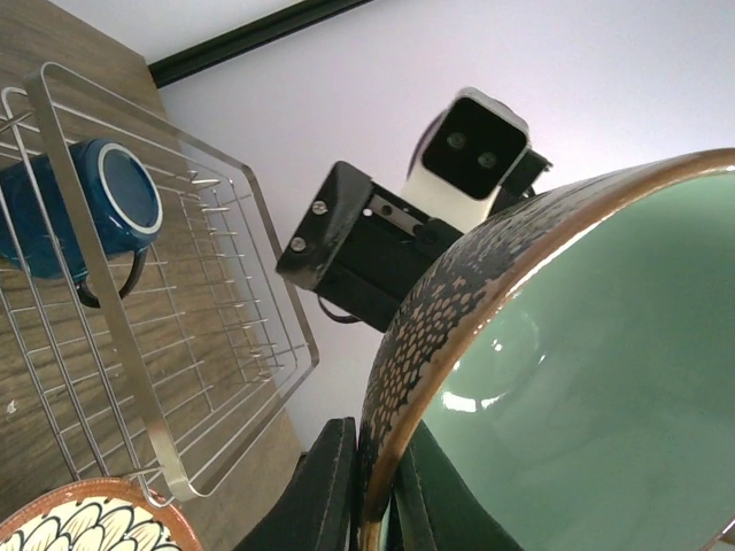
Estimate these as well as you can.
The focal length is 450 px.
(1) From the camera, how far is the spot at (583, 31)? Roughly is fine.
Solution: The depth is 72 centimetres.
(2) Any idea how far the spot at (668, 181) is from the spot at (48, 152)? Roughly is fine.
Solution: About 33 centimetres, straight-line.
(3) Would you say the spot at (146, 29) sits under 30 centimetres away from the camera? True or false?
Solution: false
